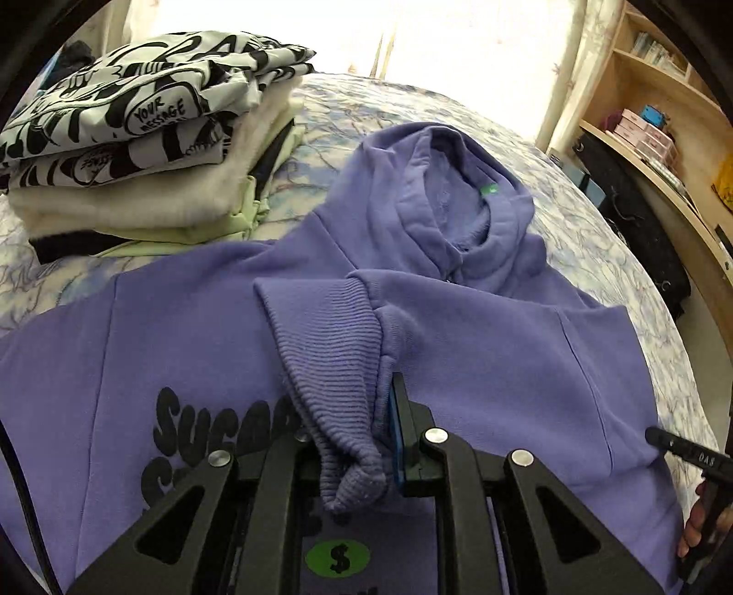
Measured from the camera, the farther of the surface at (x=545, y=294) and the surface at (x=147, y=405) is the surface at (x=545, y=294).
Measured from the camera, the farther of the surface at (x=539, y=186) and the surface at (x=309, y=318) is the surface at (x=539, y=186).
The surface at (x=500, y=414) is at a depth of 0.13 m.
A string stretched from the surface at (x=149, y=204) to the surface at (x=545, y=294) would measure 0.34 m.
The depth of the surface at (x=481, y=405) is 0.13 m.
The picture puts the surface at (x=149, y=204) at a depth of 0.14 m.
